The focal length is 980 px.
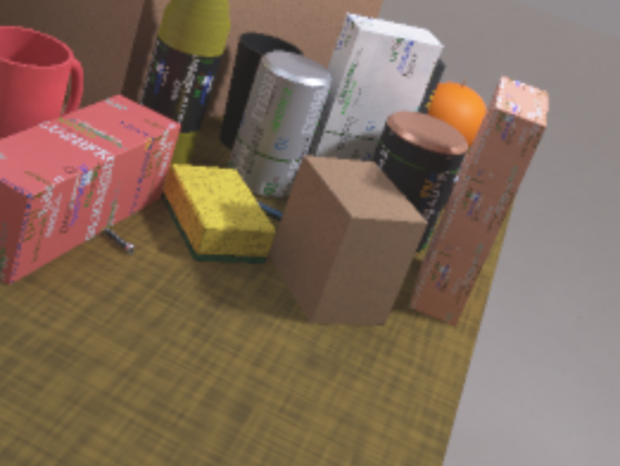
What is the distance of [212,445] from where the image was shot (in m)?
0.599

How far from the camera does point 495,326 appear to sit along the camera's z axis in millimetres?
2173

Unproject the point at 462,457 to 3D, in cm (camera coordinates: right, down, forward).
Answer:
(25.6, 37.9, 175.0)

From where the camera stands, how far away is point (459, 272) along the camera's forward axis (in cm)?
78.9

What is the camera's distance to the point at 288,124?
858 millimetres

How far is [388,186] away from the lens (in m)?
0.766

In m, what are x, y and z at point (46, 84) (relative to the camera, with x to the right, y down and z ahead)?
(-0.197, -0.111, 0.716)

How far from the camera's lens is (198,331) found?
2.267 ft

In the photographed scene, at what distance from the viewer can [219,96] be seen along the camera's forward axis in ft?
3.322

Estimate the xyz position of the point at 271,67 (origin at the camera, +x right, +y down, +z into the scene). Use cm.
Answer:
(-3.3, -14.4, 84.4)

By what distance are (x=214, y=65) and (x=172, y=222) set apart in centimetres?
14.7

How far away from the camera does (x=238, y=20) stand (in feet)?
3.178

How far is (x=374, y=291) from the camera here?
29.57 inches
